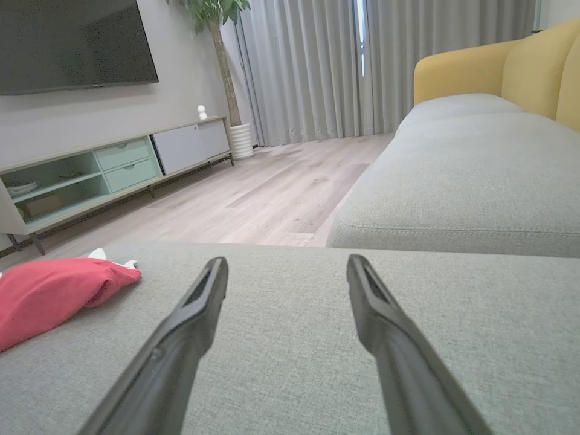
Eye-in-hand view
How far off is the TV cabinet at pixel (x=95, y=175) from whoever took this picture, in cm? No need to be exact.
The camera is 189 cm from the TV cabinet at pixel (x=95, y=175).
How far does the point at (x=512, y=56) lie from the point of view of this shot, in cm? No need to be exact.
Somewhere near 191 cm.
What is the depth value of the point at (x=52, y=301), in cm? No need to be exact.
It's 29 cm away.
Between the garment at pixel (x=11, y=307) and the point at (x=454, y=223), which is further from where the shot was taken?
The point at (x=454, y=223), it's more distant.
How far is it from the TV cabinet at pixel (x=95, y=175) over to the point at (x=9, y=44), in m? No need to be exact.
Close to 0.85 m.
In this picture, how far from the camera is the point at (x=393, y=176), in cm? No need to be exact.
That's 65 cm.
